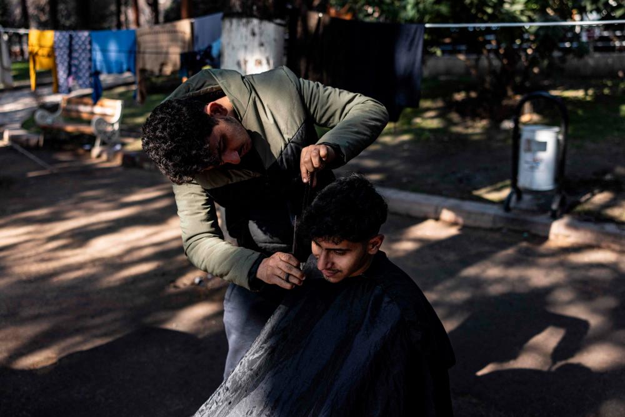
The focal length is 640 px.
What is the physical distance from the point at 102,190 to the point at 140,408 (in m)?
4.92

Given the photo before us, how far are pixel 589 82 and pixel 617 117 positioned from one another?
2801 mm

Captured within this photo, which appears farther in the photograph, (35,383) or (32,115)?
(32,115)

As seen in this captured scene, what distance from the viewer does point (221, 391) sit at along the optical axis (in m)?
2.29

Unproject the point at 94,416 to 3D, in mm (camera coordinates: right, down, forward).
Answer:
(-1147, 1090, 3350)

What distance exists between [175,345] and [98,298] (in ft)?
3.40

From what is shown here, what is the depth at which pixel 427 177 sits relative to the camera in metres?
7.51

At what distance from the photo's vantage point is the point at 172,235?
6.12 m

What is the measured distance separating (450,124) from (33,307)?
7069 millimetres

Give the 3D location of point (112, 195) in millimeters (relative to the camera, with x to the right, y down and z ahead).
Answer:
(-2393, -157, 7621)

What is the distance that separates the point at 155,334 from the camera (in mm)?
4199

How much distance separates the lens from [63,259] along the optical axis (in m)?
5.57

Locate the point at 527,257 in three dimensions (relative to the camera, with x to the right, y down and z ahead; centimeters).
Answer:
(174, 40, 518)

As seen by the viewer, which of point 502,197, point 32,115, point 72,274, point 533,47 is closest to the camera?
point 72,274

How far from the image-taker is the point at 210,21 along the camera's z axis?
29.2 feet

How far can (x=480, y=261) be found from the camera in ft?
16.9

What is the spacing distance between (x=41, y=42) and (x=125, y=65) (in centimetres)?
175

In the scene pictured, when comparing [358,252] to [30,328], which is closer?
[358,252]

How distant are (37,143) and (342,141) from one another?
963 cm

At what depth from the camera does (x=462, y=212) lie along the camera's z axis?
6.06 m

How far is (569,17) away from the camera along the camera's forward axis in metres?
9.34

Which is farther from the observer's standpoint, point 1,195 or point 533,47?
point 533,47

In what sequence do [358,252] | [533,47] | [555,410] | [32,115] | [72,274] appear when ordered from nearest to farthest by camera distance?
[358,252]
[555,410]
[72,274]
[533,47]
[32,115]
